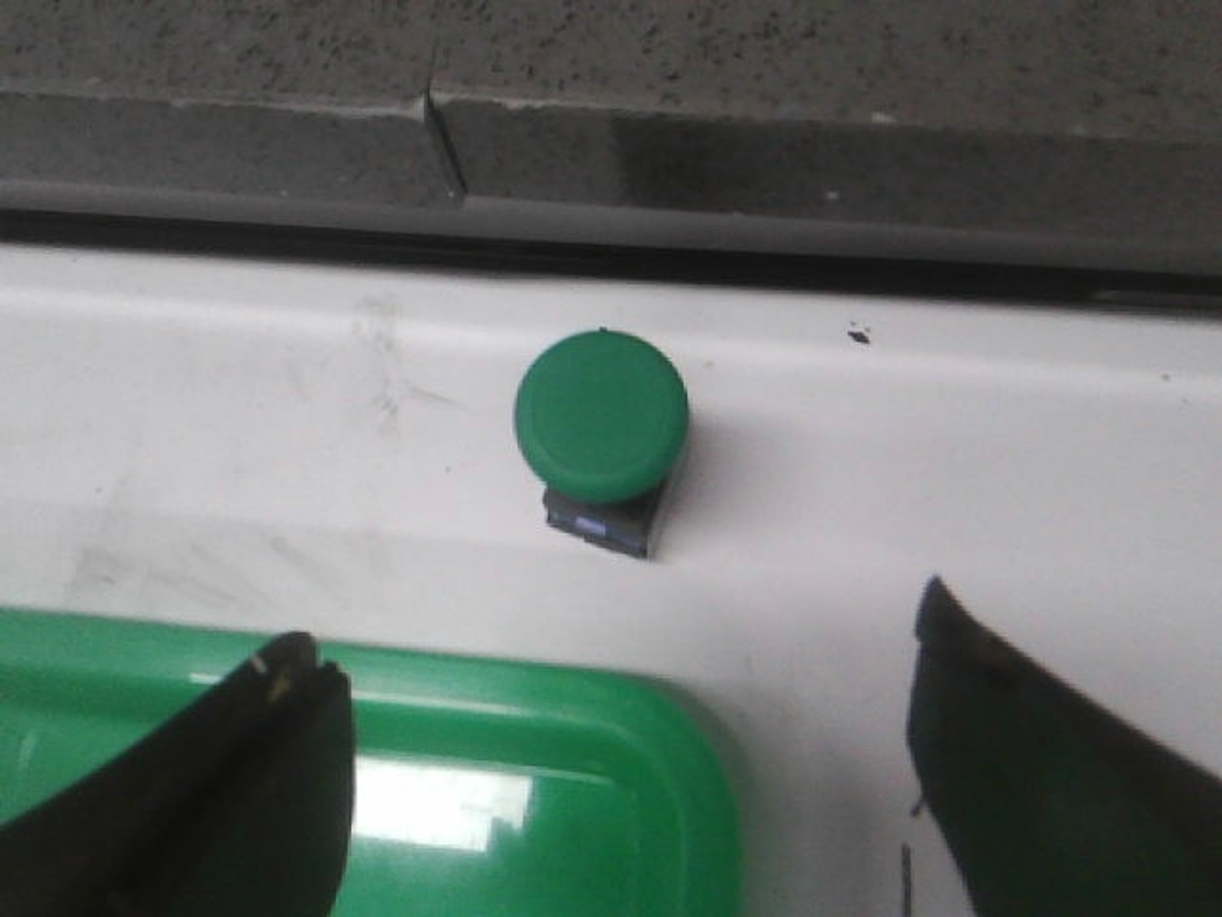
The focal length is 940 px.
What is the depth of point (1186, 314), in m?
0.28
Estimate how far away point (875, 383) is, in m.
0.28
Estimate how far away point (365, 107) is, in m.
0.21
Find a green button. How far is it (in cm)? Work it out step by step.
Position in the image: (600, 419)
Endpoints: (516, 415), (688, 415)
Apparent size = 688 - 516 = 172 px
Real size ≈ 3.7 cm
Depth = focal length · real size / apparent size = 940 · 3.7 / 172 = 20.2 cm
